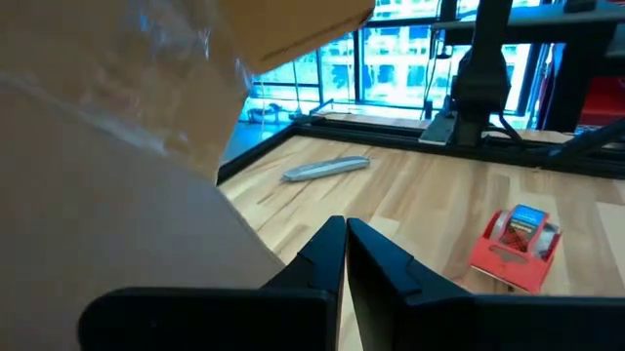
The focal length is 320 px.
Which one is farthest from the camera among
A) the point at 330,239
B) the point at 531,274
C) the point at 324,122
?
the point at 324,122

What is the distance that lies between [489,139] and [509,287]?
342 millimetres

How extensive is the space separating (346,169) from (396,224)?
170 mm

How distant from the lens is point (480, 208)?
0.43 metres

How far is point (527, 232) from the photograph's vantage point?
0.971 ft

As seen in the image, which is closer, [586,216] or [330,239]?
[330,239]

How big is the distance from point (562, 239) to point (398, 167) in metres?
0.26

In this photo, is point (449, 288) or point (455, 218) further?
point (455, 218)

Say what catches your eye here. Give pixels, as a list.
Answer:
- box wall (118, 195)

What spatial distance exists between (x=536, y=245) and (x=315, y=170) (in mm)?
337

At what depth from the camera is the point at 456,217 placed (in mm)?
417

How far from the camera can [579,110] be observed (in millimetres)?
820

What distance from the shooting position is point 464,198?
0.46 m

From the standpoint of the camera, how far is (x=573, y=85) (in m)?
0.81

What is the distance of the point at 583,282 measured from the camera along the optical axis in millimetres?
305

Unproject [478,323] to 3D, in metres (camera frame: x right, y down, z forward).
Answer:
(0.018, 0.016, 0.035)

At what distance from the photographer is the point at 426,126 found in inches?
26.59

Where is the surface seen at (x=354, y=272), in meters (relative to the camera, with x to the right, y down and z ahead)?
(0.011, 0.026, 0.088)
